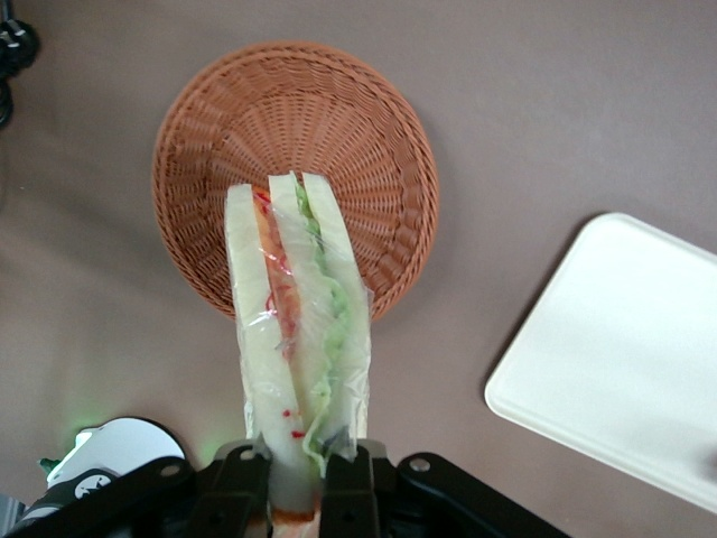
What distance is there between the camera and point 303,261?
0.467ft

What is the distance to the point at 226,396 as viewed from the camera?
0.585 metres

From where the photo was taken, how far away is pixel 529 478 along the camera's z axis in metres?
0.557

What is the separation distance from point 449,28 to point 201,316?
433mm

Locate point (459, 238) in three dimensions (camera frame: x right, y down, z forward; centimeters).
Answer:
(10.8, -4.0, 47.8)

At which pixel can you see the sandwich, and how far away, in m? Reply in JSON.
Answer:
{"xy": [295, 325], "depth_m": 0.132}

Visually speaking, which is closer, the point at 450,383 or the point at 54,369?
the point at 450,383

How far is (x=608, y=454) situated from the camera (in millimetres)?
530

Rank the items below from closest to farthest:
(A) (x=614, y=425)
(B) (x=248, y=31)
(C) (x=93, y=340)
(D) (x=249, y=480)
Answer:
(D) (x=249, y=480) < (B) (x=248, y=31) < (A) (x=614, y=425) < (C) (x=93, y=340)

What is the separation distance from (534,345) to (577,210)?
6.23 inches

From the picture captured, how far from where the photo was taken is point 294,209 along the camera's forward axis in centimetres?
15.5

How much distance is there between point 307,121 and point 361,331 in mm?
362

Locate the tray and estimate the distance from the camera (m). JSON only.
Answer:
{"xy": [626, 359], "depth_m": 0.490}

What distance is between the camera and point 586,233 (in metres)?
0.451

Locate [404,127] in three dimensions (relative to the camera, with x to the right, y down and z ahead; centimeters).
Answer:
(4.0, -13.5, 39.7)

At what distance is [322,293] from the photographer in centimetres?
13.7

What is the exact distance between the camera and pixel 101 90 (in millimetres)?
481

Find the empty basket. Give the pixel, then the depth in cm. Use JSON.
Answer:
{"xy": [336, 123], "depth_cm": 44.5}

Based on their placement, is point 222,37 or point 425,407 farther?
point 425,407

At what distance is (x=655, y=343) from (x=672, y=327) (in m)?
0.024
